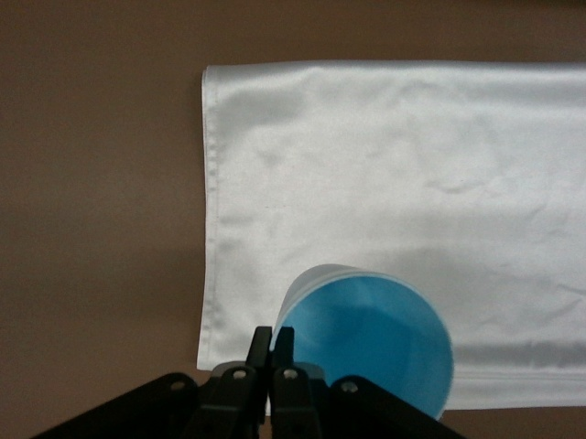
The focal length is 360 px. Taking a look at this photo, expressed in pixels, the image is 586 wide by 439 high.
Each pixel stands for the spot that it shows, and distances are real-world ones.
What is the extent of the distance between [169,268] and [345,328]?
0.21 meters

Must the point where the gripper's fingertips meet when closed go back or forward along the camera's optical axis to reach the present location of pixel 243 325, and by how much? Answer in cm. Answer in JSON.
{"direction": "forward", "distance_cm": 19.8}

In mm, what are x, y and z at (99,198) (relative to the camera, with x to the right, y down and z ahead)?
(-203, -25, 364)

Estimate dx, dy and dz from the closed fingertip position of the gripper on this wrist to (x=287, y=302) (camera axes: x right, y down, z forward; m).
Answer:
(0.005, -0.017, 0.039)

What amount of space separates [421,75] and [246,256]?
10.07 inches

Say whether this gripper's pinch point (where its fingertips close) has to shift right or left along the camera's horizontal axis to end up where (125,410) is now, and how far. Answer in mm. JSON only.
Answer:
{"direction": "left", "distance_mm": 37}

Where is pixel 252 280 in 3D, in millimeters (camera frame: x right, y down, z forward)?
(-45, 59, 365)

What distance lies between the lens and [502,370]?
0.37 m

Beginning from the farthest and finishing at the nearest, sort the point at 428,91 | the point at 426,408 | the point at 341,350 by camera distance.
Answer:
the point at 428,91 > the point at 341,350 > the point at 426,408

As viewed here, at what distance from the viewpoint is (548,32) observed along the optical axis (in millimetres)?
368

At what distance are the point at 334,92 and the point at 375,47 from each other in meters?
0.07

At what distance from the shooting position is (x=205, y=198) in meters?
0.37

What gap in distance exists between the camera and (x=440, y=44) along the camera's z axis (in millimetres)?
367

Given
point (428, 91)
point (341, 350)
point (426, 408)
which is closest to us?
point (426, 408)

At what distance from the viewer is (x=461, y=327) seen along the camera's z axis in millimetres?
367

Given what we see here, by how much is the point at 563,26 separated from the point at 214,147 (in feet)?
1.26

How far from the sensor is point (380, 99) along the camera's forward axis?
14.14 inches

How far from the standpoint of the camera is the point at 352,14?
0.36 m

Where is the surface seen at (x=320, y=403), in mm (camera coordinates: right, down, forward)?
(8, 56, 110)

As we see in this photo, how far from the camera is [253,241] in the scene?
1.197 feet

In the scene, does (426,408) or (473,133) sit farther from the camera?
(473,133)

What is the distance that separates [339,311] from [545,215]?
11.05 inches

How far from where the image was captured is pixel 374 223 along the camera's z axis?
1.203ft

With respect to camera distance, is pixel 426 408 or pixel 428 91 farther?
pixel 428 91

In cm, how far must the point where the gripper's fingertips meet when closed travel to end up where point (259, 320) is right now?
20.4

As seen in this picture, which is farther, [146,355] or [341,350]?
[146,355]

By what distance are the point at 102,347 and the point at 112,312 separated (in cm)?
3.9
